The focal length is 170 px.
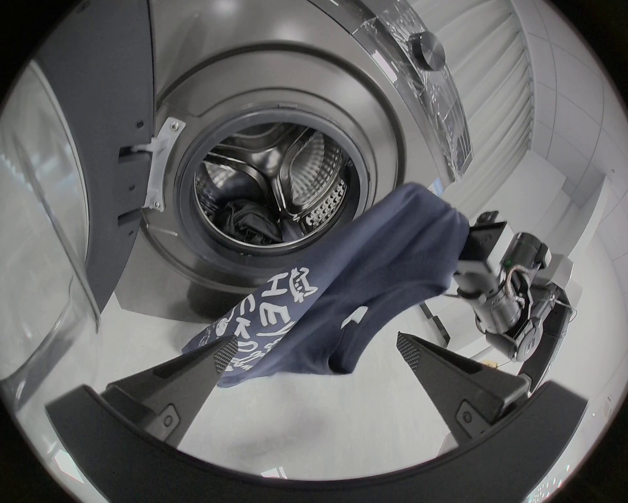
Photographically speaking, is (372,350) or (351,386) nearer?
(351,386)

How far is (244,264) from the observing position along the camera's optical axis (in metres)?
0.341

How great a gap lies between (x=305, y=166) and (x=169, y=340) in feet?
2.220

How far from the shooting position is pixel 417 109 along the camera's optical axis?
175mm

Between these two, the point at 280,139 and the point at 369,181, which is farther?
the point at 280,139

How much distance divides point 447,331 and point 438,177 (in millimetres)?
2638

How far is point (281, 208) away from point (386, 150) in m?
0.429

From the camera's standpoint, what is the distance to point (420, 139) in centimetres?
21.5

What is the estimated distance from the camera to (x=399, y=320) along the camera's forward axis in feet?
4.536

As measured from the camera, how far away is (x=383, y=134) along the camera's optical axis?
0.209 meters

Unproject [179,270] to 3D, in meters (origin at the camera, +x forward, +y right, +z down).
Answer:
(0.274, -0.261, 0.038)

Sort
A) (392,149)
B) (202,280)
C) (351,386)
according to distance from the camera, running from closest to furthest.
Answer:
(392,149) < (202,280) < (351,386)

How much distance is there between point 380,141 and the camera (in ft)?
0.714

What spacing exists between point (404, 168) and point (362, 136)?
0.341 feet

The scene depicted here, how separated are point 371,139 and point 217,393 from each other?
2.236ft

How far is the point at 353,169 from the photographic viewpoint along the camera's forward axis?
246mm

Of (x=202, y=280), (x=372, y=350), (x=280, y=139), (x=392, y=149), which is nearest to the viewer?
(x=392, y=149)

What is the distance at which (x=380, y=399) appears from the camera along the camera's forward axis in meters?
0.646

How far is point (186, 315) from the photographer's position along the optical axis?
15.62 inches

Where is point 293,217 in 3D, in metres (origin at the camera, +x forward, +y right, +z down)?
(0.618, -0.075, -0.122)

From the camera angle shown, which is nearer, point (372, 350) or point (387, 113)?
point (387, 113)

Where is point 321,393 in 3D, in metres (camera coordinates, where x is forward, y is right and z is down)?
(0.530, 0.027, 0.550)

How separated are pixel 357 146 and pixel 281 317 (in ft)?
0.797
